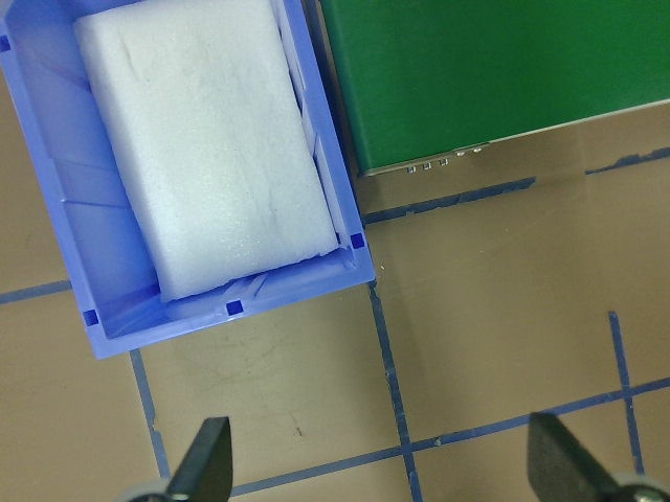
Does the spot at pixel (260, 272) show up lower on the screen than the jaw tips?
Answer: no
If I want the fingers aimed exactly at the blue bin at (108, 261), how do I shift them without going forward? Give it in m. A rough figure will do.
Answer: left by 0.18 meters; up by 0.03 meters
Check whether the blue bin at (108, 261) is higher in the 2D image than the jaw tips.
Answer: yes
